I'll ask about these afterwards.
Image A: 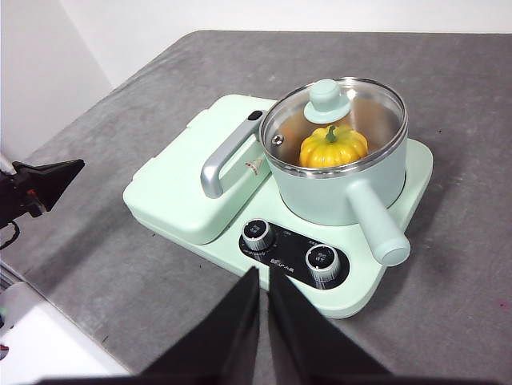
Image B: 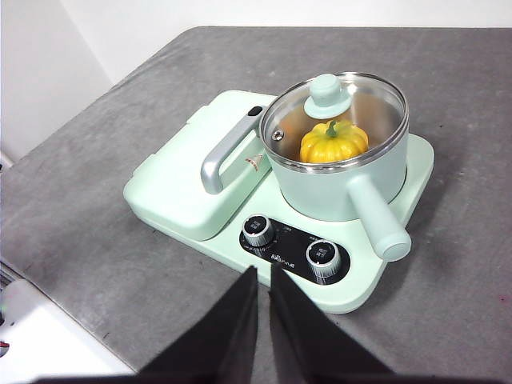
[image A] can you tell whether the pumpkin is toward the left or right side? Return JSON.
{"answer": "right"}
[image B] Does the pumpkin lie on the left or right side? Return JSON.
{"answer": "right"}
